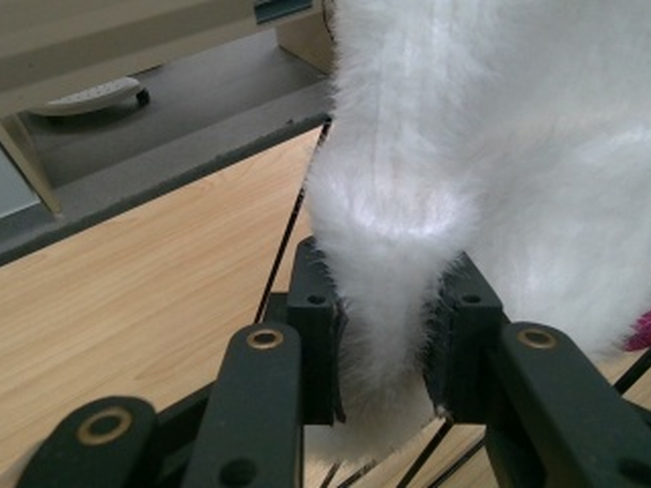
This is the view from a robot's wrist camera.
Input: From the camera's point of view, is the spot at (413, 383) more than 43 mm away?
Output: yes
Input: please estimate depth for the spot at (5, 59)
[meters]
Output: 1.065 m
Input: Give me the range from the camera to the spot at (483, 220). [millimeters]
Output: 97 mm
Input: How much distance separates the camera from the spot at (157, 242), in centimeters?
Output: 40.4 cm
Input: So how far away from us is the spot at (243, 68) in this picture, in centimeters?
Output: 190.0 cm
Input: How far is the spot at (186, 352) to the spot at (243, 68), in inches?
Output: 70.9 in
